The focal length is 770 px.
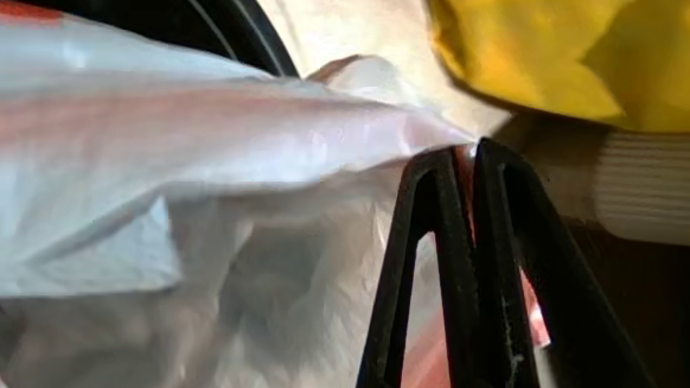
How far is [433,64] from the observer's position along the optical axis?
733mm

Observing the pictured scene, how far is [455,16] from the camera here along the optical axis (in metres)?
0.68

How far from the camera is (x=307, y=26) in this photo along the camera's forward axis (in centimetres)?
64.3

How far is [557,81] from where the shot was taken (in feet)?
2.17

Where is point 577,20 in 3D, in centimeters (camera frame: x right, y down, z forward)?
(18.8, -14.0, 61.3)

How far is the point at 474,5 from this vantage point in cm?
65.8

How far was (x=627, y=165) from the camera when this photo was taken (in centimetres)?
70.3

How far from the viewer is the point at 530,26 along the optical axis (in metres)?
0.64

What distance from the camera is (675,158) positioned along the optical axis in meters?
0.67

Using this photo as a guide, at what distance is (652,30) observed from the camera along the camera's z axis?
58.8 centimetres
